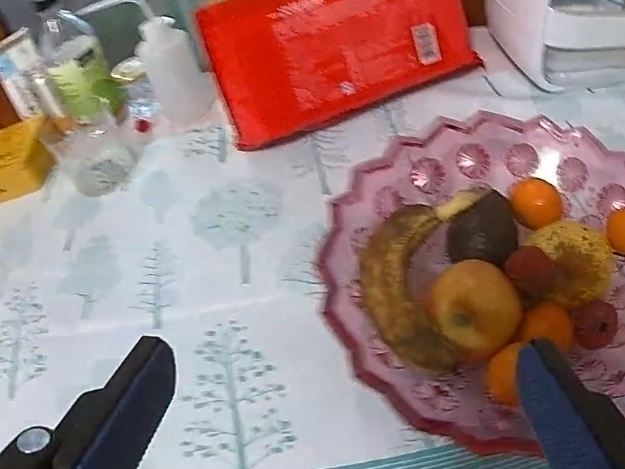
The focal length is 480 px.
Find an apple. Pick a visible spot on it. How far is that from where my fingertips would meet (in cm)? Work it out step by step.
Where the fingertips would meet: at (338, 339), depth ≈ 13.1 cm
Apple: at (473, 304), depth ≈ 27.5 cm
Ahead = object depth − fingertip depth = 27.5 − 13.1 = 14.4 cm
Right of the fingertips ≈ 8.1 cm
Down from the fingertips ≈ 1.8 cm
Straight-line distance = √(ahead² + right² + down²) = √(14.4² + 8.1² + 1.8²) = 16.6 cm
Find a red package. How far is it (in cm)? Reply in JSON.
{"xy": [322, 46], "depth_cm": 44.0}
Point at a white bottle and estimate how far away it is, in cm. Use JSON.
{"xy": [185, 90], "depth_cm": 52.2}
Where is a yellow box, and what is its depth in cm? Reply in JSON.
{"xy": [8, 164], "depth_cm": 48.0}
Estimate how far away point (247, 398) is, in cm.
32.4
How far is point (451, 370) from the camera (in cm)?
26.4
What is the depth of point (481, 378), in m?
0.29
